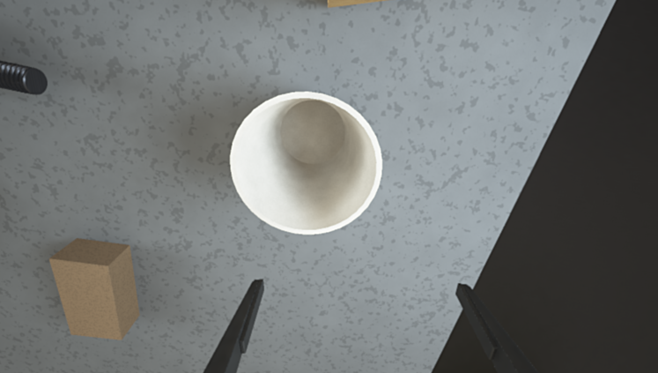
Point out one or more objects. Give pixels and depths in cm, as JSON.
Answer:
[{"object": "box", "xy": [96, 287], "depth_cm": 28.2}, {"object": "cup", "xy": [306, 162], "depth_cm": 26.3}]

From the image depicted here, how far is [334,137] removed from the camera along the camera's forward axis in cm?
25.4

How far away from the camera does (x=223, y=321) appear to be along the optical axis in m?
0.351

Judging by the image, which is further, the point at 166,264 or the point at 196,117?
the point at 166,264

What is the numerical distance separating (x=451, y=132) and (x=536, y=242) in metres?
1.405

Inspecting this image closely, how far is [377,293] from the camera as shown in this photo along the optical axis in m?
0.335

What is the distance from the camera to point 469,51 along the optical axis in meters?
0.230

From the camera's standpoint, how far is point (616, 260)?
1.384 meters

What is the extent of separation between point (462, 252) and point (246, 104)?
26.5 centimetres

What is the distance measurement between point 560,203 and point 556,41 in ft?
4.347

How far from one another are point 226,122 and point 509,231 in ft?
4.645

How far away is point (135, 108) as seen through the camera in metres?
0.246

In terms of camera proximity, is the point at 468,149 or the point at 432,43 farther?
the point at 468,149

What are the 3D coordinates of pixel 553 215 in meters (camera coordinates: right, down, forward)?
(0.987, 0.127, 1.278)

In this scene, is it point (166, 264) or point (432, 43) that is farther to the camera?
point (166, 264)

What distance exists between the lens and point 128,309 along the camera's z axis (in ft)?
1.043

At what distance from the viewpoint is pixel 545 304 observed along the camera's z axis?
1499mm

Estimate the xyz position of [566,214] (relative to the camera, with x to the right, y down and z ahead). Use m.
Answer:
(1.043, 0.123, 1.277)
